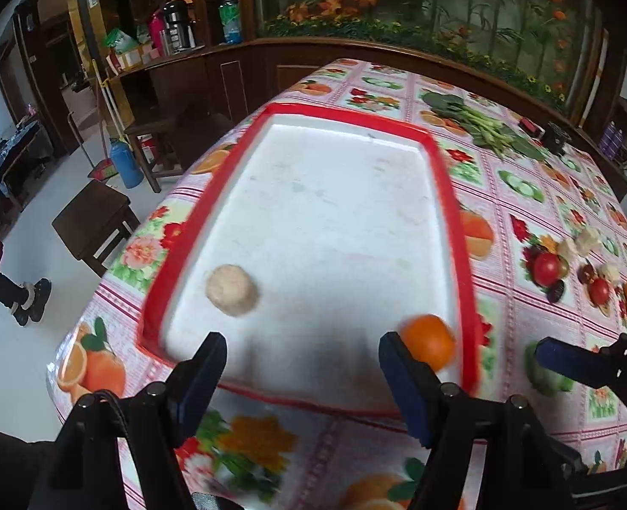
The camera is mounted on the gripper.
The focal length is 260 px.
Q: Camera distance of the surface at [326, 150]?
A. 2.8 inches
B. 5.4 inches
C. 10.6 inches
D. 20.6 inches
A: C.
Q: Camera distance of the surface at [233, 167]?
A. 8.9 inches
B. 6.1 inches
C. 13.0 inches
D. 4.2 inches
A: A.
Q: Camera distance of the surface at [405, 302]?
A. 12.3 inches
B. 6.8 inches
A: B.
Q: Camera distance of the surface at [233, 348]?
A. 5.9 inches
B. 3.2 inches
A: A.
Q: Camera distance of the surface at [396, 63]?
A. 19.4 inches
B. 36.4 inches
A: B.
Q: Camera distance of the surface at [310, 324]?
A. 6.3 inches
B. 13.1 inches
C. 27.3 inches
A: A.
